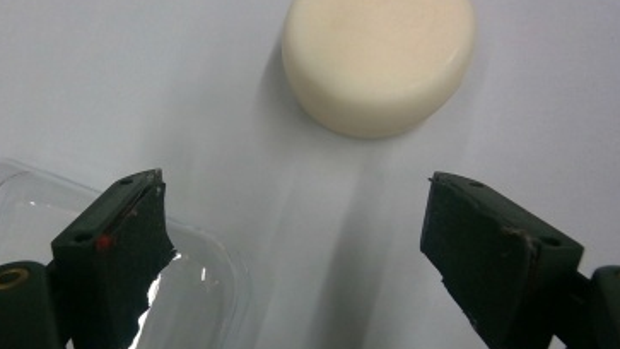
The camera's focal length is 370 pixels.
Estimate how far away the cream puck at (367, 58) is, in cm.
12.2
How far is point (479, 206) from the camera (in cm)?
7.8
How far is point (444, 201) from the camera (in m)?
0.089
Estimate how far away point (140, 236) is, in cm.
8.2
